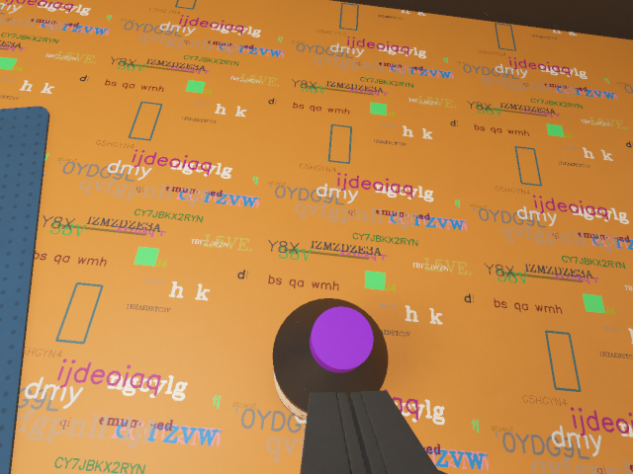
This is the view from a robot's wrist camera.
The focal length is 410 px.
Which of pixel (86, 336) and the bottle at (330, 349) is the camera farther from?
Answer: pixel (86, 336)
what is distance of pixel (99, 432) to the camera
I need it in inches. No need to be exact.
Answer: 12
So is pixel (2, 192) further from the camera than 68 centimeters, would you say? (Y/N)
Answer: N
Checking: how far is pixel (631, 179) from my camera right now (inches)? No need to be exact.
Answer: 18
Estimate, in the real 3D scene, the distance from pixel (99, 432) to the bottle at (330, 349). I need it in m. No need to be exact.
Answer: 0.23
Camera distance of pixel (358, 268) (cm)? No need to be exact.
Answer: 39
